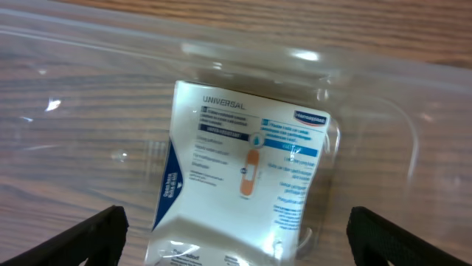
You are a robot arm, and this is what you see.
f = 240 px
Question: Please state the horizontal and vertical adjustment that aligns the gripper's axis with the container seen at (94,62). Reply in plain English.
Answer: You'd move 98 millimeters to the left and 46 millimeters up.

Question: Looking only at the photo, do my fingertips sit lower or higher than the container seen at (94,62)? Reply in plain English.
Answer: The fingertips are lower in the photo.

